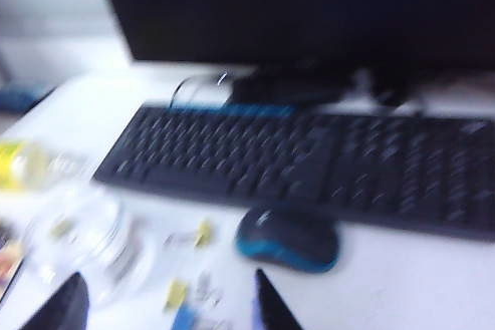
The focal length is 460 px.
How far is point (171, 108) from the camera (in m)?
0.63
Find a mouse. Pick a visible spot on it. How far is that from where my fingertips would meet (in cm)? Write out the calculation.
Where the fingertips would meet: at (172, 276), depth ≈ 9.6 cm
Mouse: at (293, 238), depth ≈ 40.2 cm
Forward = object depth - fingertip depth = 40.2 - 9.6 = 30.6 cm
Right of the fingertips ≈ 7.7 cm
Down from the fingertips ≈ 8.5 cm
Distance = √(forward² + right² + down²) = √(30.6² + 7.7² + 8.5²) = 32.7 cm
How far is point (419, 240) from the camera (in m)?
0.40
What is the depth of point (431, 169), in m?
0.43
